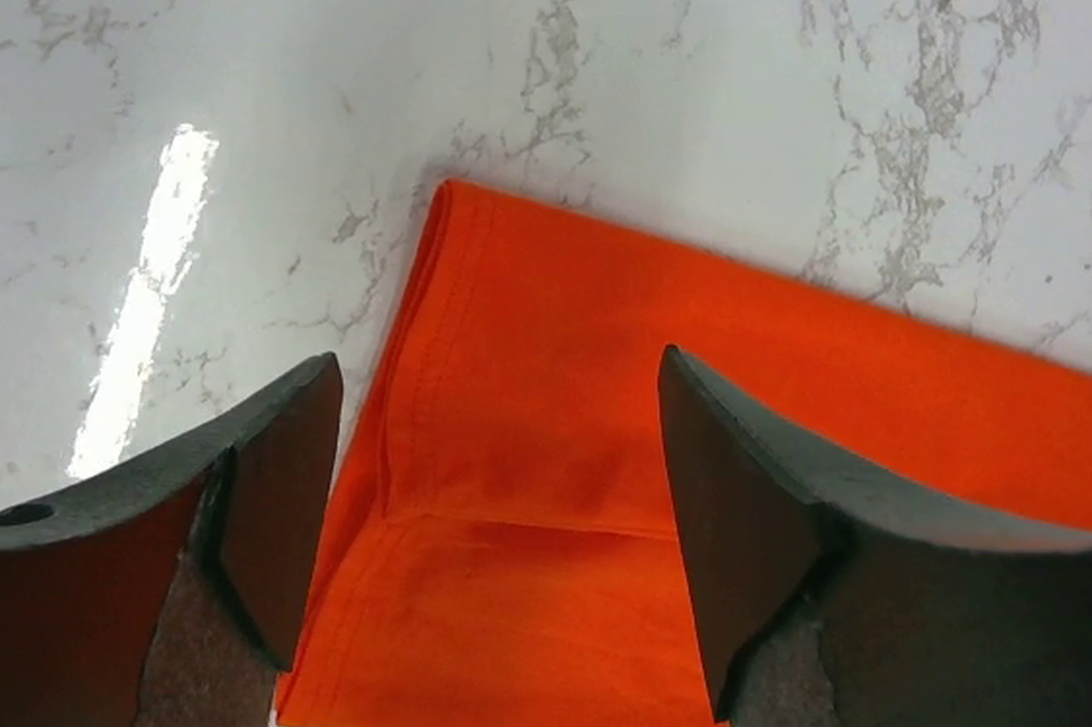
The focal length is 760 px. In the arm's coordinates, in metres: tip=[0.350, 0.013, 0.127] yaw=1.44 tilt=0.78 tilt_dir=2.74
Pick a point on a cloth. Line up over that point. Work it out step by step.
Cloth: pixel (501, 594)
Spot straight below the gripper: (418, 292)
Gap right in the image ≈ 0.030 m
Gap up in the image ≈ -0.117 m
Image right, in the arm's axes = (cos(yaw), sin(yaw)) = (cos(1.44), sin(1.44)) = (0.130, 0.991)
Image up, in the arm's axes = (-sin(yaw), cos(yaw)) = (-0.991, 0.130)
Move = gap right * image right + gap up * image up = 0.030 * (0.130, 0.991) + (-0.117) * (-0.991, 0.130) = (0.120, 0.015) m
Target = tip + move = (0.350, 0.013) + (0.120, 0.015) = (0.470, 0.028) m
Length of the move = sqrt(0.120^2 + 0.015^2) = 0.121 m
Already lined up (within 0.02 m)? 0.121 >= 0.02, so no
